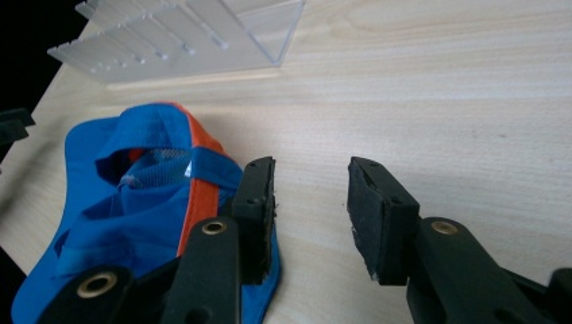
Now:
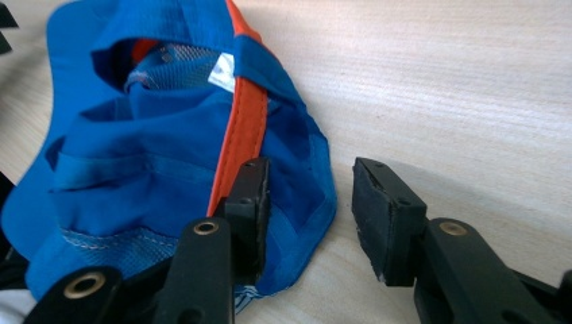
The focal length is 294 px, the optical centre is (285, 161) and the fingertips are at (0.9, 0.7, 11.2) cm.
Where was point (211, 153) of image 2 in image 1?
[175, 237]
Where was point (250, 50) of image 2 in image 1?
[203, 157]
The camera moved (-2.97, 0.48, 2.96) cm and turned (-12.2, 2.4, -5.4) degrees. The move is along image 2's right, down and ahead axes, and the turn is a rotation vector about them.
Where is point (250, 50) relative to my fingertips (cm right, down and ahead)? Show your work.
Match in image 1: (203, 157)
Lens distortion: small
With the camera's turn undone = (203, 157) rotated by (12.2, -2.4, 5.4) degrees = (191, 84)
Parallax in x = 191 − 250 = -59 px
Pixels from centre = 191 − 285 = -94 px
Depth = (focal length × move right − pixels from centre × move ahead) / parallax = (294 × (-2.97) − (-94) × 2.96) / (-59) = (-873.18 − (-278.24)) / (-59) = -594.94 / (-59) = 10.1 cm
Right of the camera = (x − centre x) × depth / focal length = (250 − 285) × 10.1 / 294 = -1.2 cm
Down from the camera = (y − centre y) × depth / focal length = (50 − 161) × 10.1 / 294 = -3.8 cm
Offset = (right, down, depth) − fingertips = (-1.2, -3.8, 10.1) − (0.9, 0.7, 11.2) = (-2.1, -4.5, -1.1) cm
Would closing now pinch that exact spot? no
